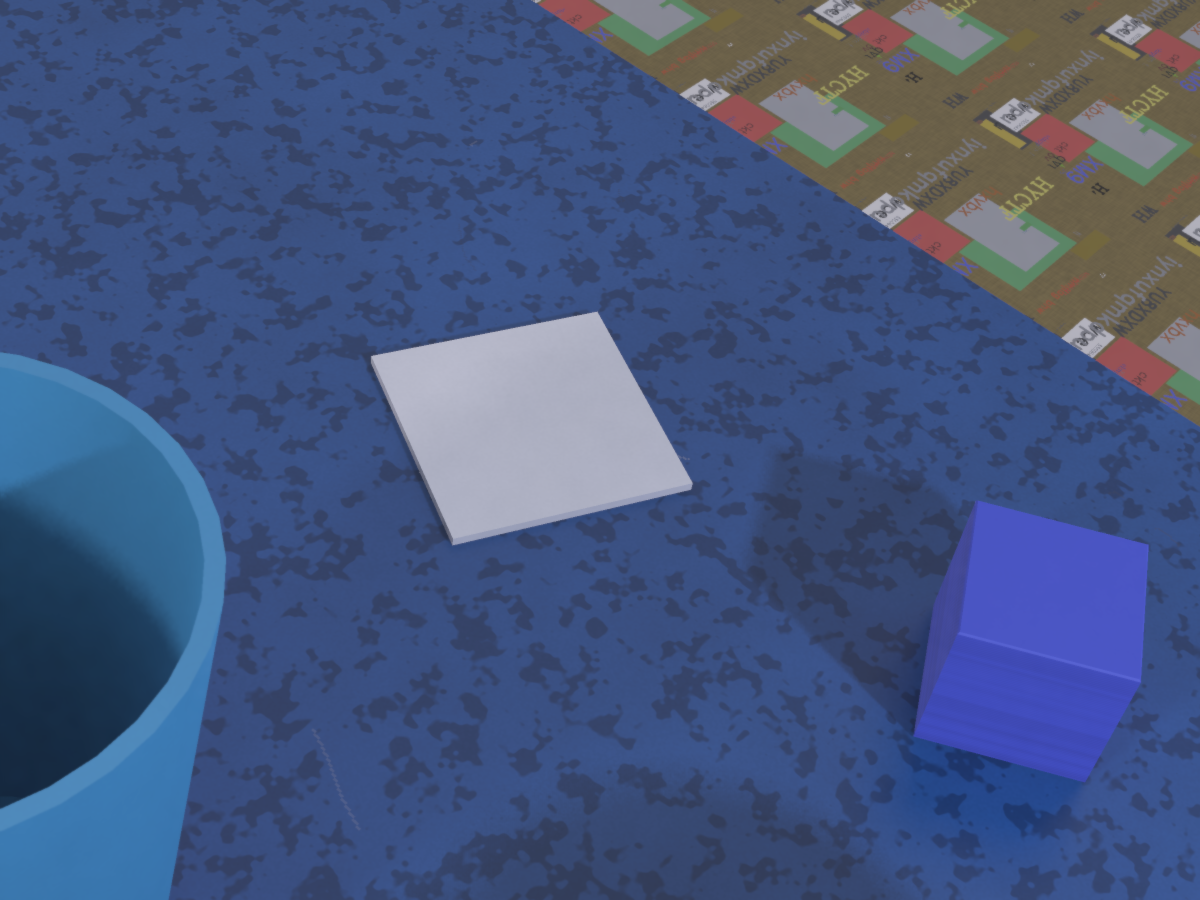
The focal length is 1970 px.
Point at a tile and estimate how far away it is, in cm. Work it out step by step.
Location: (528, 426)
Endpoints: (410, 451), (643, 396)
Apparent size = √((643 - 410)² + (451 - 396)²) = 239 px
True size ≈ 5.6 cm
Distance from the camera = focal length × true size / apparent size = 1970 × 5.6 / 239 = 46.2 cm
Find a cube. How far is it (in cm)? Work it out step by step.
Location: (1034, 641)
Endpoints: (1006, 760), (1067, 524)
Apparent size = √((1067 - 1006)² + (760 - 524)²) = 244 px
True size ≈ 4.9 cm
Distance from the camera = focal length × true size / apparent size = 1970 × 4.9 / 244 = 39.6 cm
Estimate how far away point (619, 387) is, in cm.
45.4
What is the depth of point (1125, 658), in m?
0.376
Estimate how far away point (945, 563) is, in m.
0.433
